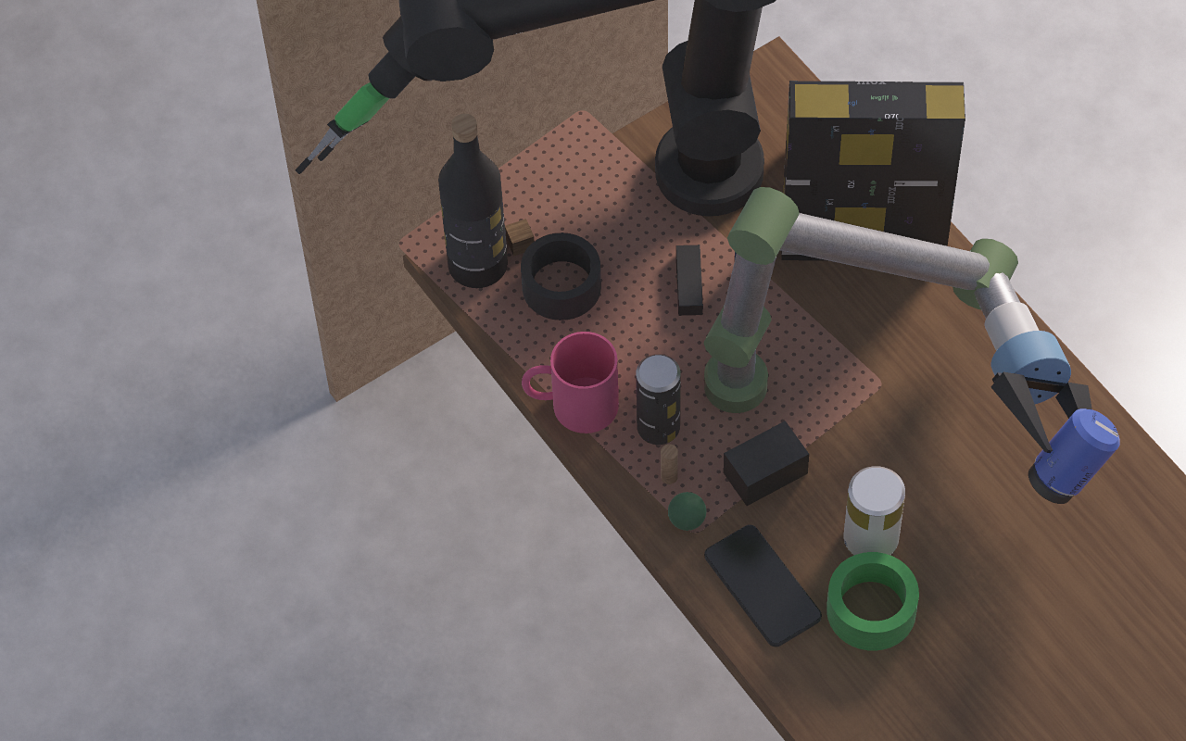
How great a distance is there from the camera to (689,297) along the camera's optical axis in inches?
149.01

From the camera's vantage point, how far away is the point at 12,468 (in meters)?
4.541

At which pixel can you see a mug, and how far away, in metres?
(581, 382), 3.748 metres

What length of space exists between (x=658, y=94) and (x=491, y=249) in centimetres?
80.9

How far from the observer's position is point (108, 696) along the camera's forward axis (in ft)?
14.250

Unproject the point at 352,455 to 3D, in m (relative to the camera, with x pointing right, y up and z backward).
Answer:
(-0.359, -0.127, -4.540)

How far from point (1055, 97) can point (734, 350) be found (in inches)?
56.41

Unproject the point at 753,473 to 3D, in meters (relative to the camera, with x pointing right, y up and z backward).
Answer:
(0.192, -0.123, -3.625)

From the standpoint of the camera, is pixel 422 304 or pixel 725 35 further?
pixel 422 304

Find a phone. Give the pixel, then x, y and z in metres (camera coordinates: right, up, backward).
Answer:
[763,585], at (0.201, -0.255, -3.593)

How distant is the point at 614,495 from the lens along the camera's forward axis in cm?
367.0

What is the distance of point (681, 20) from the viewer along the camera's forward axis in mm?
4948

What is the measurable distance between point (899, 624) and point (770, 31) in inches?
64.90

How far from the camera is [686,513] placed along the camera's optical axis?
3606 millimetres

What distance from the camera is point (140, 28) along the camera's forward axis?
16.285ft

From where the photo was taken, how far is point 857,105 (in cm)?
358.3

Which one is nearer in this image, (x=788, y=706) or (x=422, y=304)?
(x=788, y=706)

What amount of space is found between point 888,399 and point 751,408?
0.168 m

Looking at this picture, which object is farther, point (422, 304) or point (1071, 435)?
point (422, 304)
